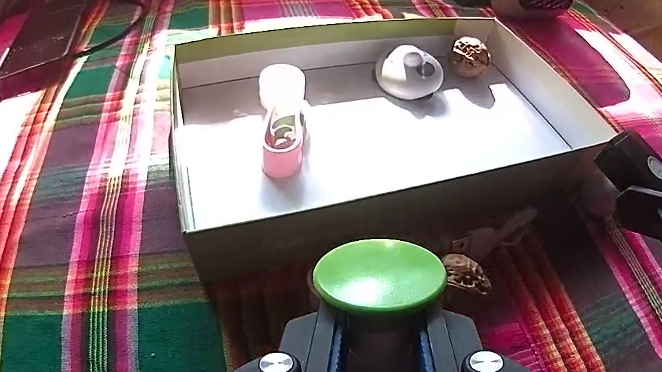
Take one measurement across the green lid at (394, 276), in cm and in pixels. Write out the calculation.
Physical span ~ 3.3 cm
Opposite edges: (313, 276), (445, 276)
Span in the image = 445 - 313 = 132 px
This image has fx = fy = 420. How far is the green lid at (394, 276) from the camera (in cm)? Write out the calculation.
Depth = focal length * physical span / span in the image = 420 * 3.3 / 132 = 10.5 cm
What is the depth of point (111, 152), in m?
0.213
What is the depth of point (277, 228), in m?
0.160
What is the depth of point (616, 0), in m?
0.709
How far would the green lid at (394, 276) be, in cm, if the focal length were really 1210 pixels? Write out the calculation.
Depth = focal length * physical span / span in the image = 1210 * 3.3 / 132 = 30.2 cm
